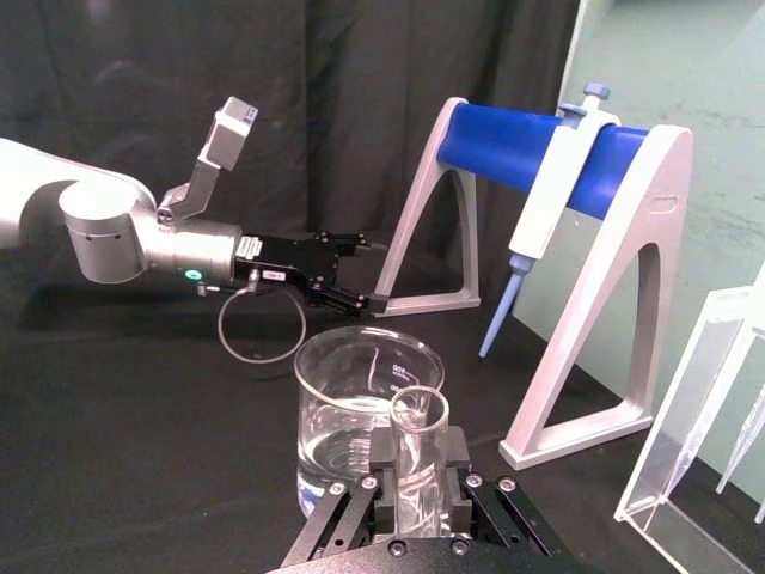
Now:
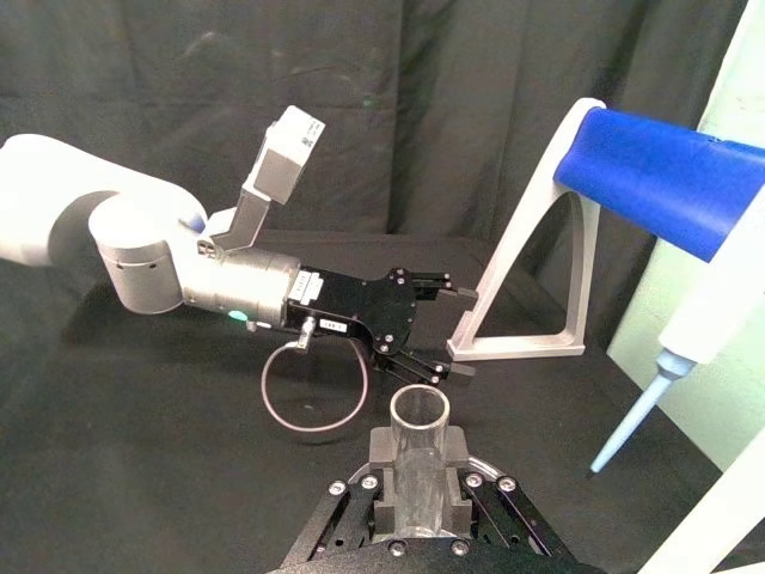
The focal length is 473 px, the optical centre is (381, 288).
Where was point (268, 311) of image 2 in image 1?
[219, 267]
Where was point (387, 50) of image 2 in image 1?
[295, 71]
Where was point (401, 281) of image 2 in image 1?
[325, 240]
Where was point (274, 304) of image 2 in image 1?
[224, 260]
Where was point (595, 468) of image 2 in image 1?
[481, 353]
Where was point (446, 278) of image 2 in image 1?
[361, 237]
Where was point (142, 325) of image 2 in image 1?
[96, 312]
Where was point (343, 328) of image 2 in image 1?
[282, 276]
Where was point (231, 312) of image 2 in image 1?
[187, 272]
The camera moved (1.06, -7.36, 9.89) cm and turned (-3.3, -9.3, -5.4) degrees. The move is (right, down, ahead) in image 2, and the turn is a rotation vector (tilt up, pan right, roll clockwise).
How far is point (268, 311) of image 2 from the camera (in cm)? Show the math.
Same point in image 1: (219, 267)
Lens distortion: small
With the camera's turn undone = (219, 267) rotated by (3.3, 9.3, 5.4) degrees = (304, 230)
Shift in y = 230 - 311 = -81 px
Pixels from centre = 230 - 288 = -58 px
Depth = (focal length * move down - pixels from centre * move ahead) / shift = (473 * (-7.36) - (-58) * 9.89) / (-81) = (-3481.28 - (-573.62)) / (-81) = -2907.66 / (-81) = 35.9 cm
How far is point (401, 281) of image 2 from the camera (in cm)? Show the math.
Same point in image 1: (325, 240)
Lens distortion: small
With the camera's turn undone = (325, 240) rotated by (3.3, 9.3, 5.4) degrees = (408, 211)
Shift in y = 211 - 281 = -70 px
Pixels from centre = 211 - 288 = -77 px
Depth = (focal length * move down - pixels from centre * move ahead) / shift = (473 * (-7.36) - (-77) * 9.89) / (-70) = (-3481.28 - (-761.53)) / (-70) = -2719.75 / (-70) = 38.9 cm
